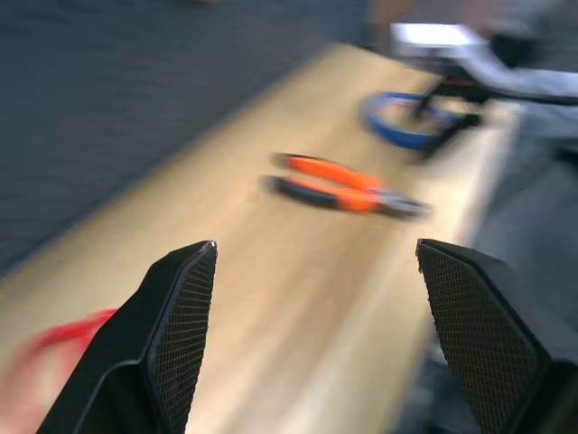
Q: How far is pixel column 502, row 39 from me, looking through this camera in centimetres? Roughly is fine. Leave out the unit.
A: 32
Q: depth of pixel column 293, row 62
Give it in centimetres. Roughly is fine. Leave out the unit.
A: 48
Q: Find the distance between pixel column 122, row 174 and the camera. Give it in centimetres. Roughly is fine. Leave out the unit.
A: 32
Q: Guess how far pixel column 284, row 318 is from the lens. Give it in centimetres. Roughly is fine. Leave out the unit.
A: 27
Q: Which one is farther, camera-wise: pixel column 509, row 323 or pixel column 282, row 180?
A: pixel column 282, row 180
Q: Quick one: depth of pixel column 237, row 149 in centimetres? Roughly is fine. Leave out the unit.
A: 40
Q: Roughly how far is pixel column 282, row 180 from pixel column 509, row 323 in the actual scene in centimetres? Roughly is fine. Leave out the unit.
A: 30
